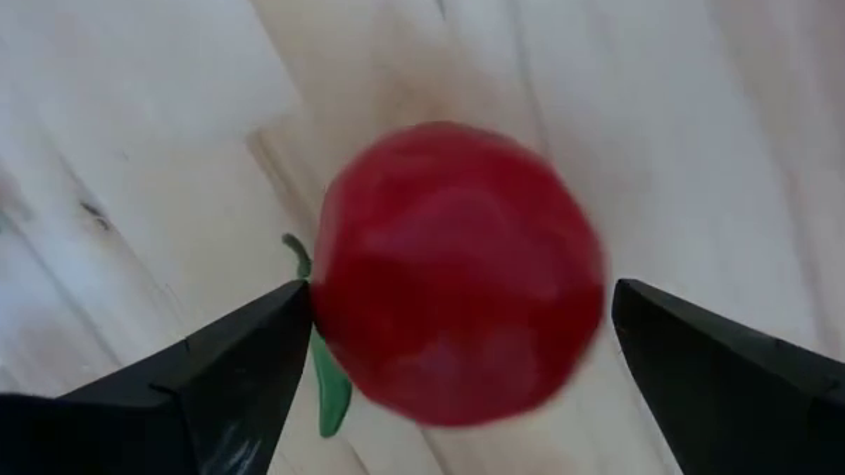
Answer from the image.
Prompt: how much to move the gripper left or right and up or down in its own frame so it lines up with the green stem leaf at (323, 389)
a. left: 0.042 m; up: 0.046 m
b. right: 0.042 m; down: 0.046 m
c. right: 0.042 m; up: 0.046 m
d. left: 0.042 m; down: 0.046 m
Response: d. left: 0.042 m; down: 0.046 m

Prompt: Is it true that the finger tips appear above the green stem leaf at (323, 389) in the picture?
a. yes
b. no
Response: a. yes

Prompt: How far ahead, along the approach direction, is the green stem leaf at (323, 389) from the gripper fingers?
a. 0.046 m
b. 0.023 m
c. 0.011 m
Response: b. 0.023 m

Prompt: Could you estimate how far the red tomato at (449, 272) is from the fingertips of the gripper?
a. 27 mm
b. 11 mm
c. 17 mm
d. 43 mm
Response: a. 27 mm

